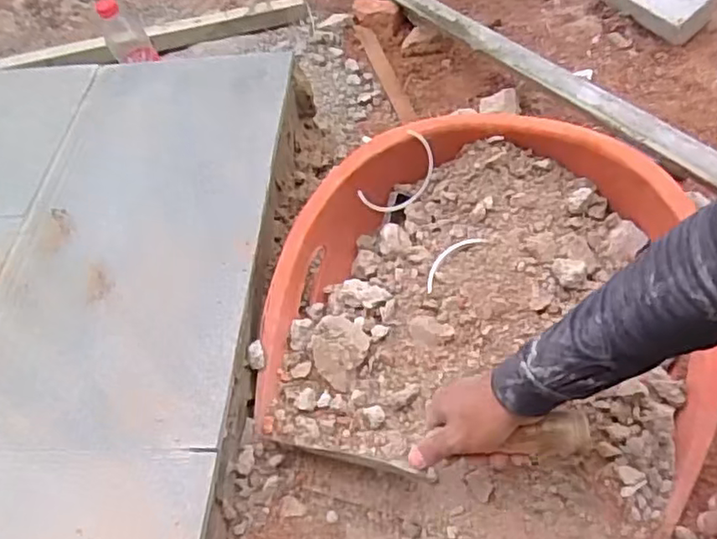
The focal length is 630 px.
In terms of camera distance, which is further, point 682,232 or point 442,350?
point 442,350

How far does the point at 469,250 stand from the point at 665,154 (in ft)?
1.037

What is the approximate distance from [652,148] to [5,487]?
2.610 ft

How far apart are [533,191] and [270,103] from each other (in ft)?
1.282

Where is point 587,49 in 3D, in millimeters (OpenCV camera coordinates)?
(413, -397, 1112)

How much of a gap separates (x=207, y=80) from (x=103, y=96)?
158mm

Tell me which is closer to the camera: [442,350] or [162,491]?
[162,491]

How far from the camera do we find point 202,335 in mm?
660

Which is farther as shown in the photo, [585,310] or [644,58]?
[644,58]

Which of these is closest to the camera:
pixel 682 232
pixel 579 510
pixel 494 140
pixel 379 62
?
pixel 682 232

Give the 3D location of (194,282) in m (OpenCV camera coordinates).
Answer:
(-0.180, 0.014, 0.706)

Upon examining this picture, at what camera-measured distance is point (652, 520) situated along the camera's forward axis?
1.730 ft

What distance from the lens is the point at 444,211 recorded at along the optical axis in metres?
0.699

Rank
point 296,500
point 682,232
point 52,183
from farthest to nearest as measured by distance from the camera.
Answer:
point 52,183, point 296,500, point 682,232

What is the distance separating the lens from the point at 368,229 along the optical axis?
0.737m

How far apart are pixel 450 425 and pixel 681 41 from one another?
2.965 feet

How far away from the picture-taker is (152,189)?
0.784 metres

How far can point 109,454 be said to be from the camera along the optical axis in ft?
1.957

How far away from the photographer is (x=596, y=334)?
1.379 feet

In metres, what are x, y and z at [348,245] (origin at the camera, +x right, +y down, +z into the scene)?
(-0.012, -0.028, 0.733)

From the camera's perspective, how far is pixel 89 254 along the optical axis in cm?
75.0

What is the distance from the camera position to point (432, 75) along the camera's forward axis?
1143 mm

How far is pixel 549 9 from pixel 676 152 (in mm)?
586
